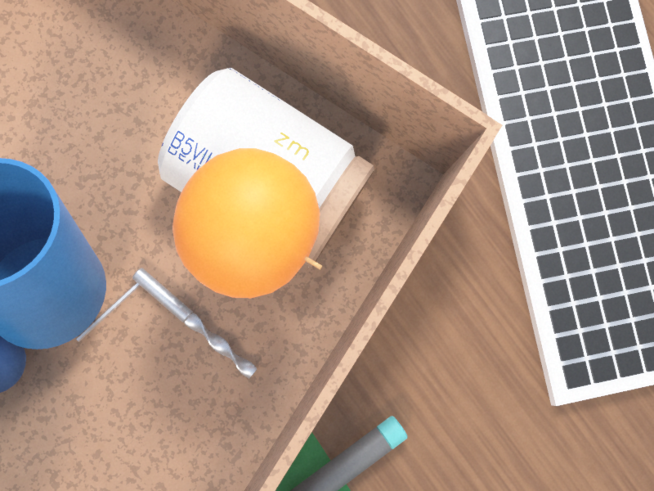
Of pixel <94, 6> and pixel <403, 252>, which is a longer way from the camera?
=> Pixel <94, 6>, it's more distant.
What's the range from the camera to pixel <347, 311>, in millimeters?
=> Pixel <347, 311> sits about 578 millimeters away.
Please report the distance between the lens and pixel <306, 429>. (Unit: millimeters)
=> Estimated at 450 millimeters.
